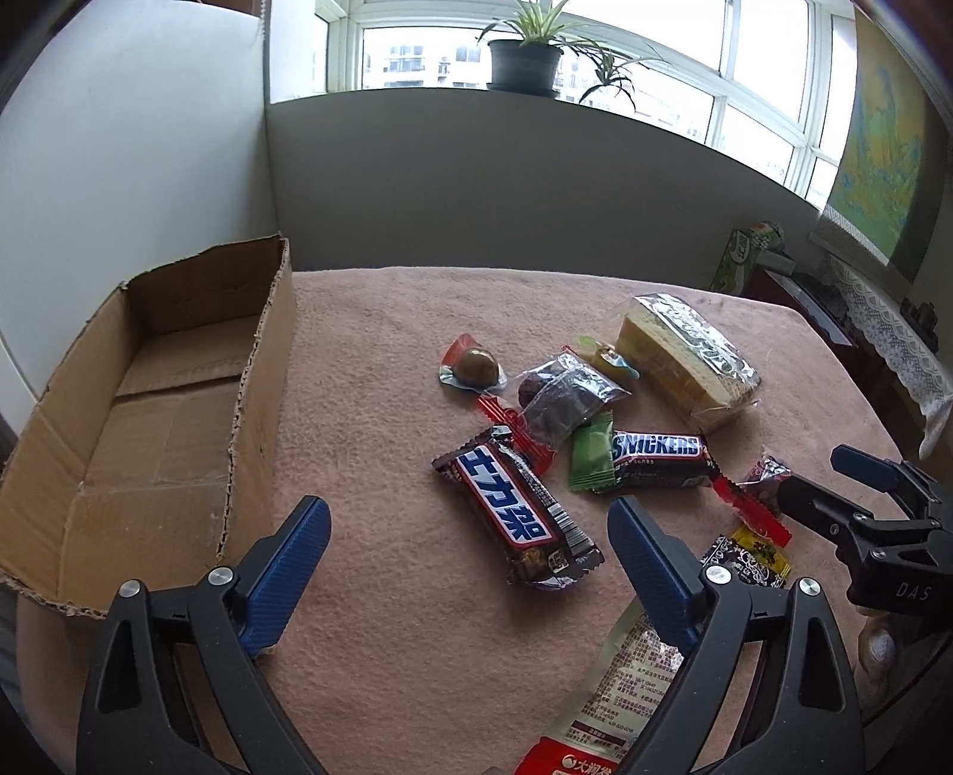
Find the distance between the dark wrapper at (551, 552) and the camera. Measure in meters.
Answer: 0.134 meters
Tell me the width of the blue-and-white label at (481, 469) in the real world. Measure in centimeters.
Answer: 1.6 centimeters
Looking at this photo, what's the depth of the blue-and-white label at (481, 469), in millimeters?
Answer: 158 millimeters
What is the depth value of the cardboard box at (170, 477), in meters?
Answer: 0.148 meters
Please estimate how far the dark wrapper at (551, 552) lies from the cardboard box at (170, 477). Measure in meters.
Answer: 0.198 meters
